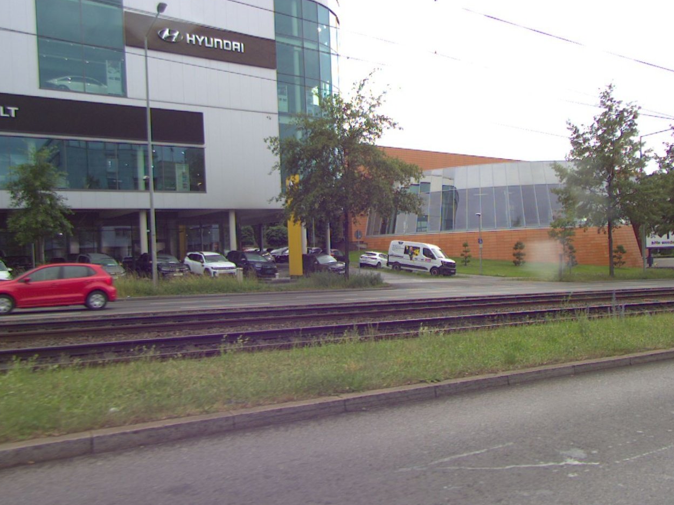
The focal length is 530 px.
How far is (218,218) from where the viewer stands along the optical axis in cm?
5442

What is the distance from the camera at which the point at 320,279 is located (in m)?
28.0

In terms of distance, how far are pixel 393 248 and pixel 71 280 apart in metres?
30.0

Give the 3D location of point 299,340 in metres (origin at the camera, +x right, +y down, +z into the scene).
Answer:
(-0.58, 1.31, 8.18)

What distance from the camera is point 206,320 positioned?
11.4m

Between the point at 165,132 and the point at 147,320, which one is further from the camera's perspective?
the point at 165,132

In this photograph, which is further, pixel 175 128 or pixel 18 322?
pixel 175 128

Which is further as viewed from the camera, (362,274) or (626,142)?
(626,142)

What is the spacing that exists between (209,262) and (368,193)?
10.5m

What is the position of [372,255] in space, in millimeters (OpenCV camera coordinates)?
(3006, 292, 44866)

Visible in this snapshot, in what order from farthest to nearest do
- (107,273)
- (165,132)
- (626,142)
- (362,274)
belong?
(626,142), (165,132), (362,274), (107,273)

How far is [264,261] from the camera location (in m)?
32.6

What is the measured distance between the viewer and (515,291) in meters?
19.7

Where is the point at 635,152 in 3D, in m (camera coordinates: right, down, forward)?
(22.83, -7.39, 40.79)

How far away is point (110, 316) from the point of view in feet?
38.6

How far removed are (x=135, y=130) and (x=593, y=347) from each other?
31265 millimetres

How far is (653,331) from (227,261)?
25.2 metres

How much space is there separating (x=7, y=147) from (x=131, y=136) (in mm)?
6723

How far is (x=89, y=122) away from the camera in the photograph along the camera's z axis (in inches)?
1236

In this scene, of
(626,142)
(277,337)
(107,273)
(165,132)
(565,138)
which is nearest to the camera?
(277,337)

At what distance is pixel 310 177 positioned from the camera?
27.2 meters

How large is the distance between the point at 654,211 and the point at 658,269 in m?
5.04

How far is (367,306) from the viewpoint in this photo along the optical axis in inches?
600
